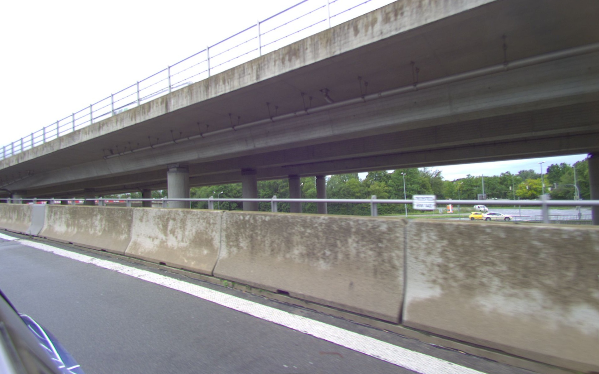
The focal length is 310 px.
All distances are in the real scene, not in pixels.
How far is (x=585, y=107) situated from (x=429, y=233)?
97.2 feet

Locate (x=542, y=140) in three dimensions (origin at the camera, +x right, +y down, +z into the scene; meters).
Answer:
(14.66, -2.62, 18.43)

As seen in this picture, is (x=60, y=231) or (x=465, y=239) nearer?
(x=60, y=231)

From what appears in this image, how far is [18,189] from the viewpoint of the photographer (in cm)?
3346

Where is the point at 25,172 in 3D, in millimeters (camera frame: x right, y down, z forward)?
(-23026, -1122, 26623)

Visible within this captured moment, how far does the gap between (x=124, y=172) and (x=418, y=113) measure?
1897 cm

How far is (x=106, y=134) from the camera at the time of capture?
1422cm

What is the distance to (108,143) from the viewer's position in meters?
16.8

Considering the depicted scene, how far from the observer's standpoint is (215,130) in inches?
569

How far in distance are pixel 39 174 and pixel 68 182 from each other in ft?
14.7

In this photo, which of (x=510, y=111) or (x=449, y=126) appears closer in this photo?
(x=510, y=111)

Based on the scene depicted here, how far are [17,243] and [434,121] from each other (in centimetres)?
1376

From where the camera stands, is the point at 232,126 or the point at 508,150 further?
the point at 508,150

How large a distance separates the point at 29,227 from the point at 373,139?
16152 millimetres

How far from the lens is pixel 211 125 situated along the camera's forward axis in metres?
13.7

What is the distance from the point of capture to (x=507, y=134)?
14456mm

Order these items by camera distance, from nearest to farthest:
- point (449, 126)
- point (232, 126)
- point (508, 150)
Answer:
1. point (232, 126)
2. point (449, 126)
3. point (508, 150)

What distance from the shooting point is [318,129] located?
38.7ft

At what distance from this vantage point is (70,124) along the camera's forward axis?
17324 mm

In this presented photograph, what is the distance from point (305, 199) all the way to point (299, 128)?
7087 millimetres

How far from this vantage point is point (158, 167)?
61.2 ft

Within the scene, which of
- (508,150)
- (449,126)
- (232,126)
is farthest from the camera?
(508,150)

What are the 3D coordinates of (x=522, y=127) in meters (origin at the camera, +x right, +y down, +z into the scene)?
(10.24, -2.59, 14.02)
